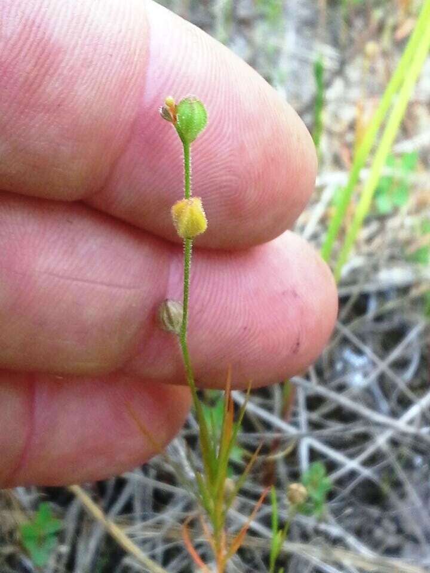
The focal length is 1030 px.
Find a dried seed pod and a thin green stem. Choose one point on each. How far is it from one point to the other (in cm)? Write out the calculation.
Dried seed pod: pixel (189, 218), depth ~ 11.7 cm
Thin green stem: pixel (186, 282), depth ~ 12.4 cm
Offset in the image plane ~ 0.7 cm
Depth offset = 12.4 - 11.7 = 0.7 cm
Distance = sqrt(offset in the image plane**2 + depth offset**2) = sqrt(0.7**2 + 0.7**2) = 1.0 cm
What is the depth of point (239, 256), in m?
0.157
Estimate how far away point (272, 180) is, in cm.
14.5
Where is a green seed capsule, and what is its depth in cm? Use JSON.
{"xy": [190, 119], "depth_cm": 11.4}
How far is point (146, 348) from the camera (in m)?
0.154
